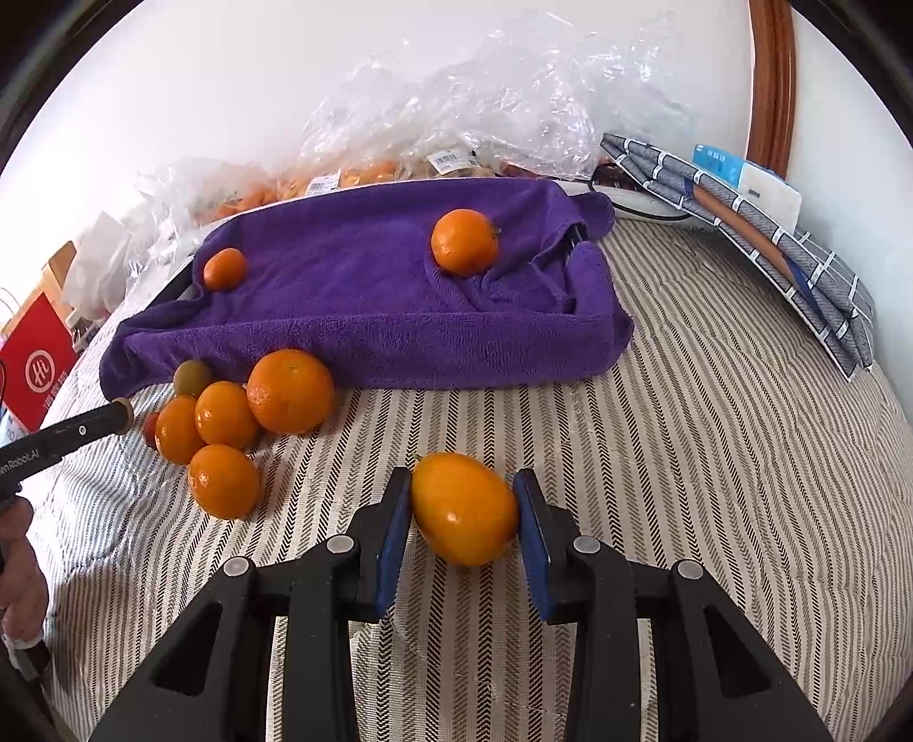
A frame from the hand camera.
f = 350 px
1. Is the purple towel near x=343, y=282 supposed to come closer to the camera or go farther from the camera to get to the larger orange near x=464, y=508?
A. closer
B. farther
A
2. Is the larger orange near x=464, y=508 narrow enough for the fingers, given they open to 0.6 inches?
A. No
B. Yes
A
3. To drag the larger orange near x=464, y=508 across to the purple towel near x=343, y=282, does it go up or down in the image?
A. down
B. up
B
